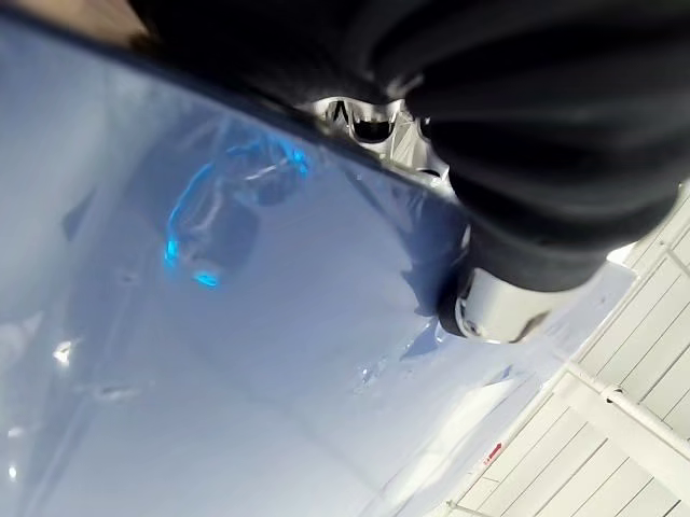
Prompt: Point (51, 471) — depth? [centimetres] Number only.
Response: 9.0

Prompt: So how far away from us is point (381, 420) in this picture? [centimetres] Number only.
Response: 13.6

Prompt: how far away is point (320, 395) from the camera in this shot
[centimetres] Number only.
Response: 12.5

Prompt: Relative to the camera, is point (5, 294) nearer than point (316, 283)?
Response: yes

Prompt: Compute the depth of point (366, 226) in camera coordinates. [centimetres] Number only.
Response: 10.6

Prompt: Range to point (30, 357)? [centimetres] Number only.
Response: 8.4

